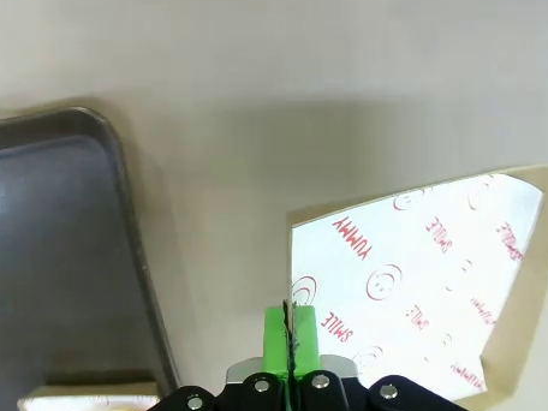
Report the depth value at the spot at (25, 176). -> 27.3 centimeters
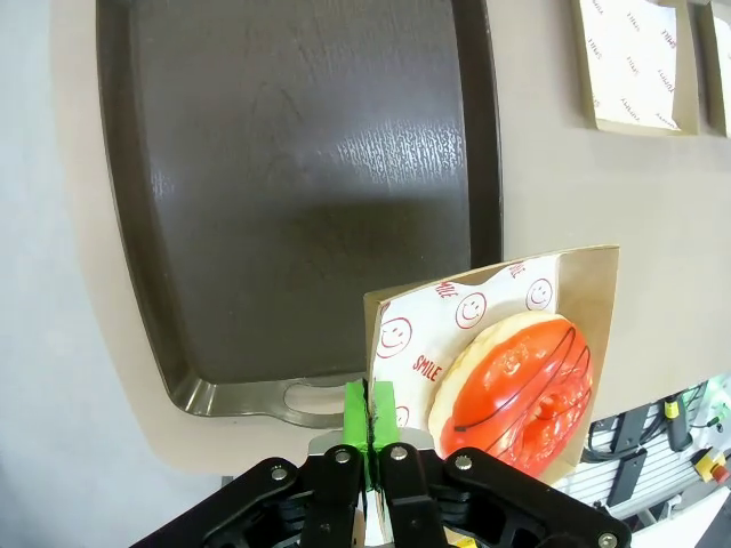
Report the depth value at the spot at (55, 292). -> 111.9 centimeters
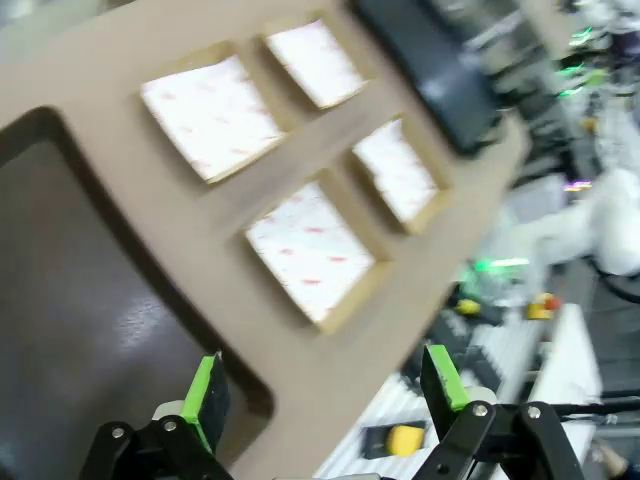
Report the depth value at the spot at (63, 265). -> 27.2 centimeters
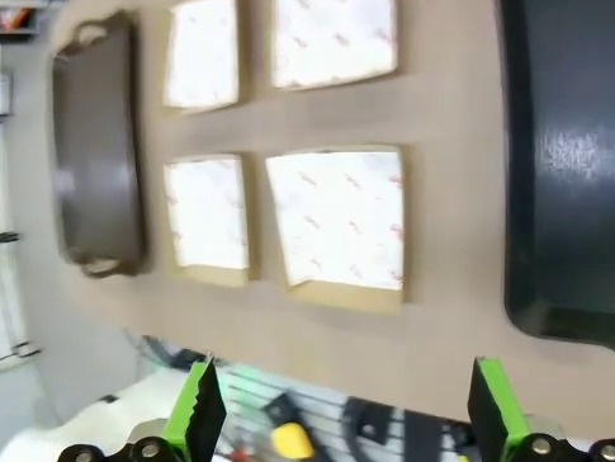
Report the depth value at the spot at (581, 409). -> 32.8 centimeters
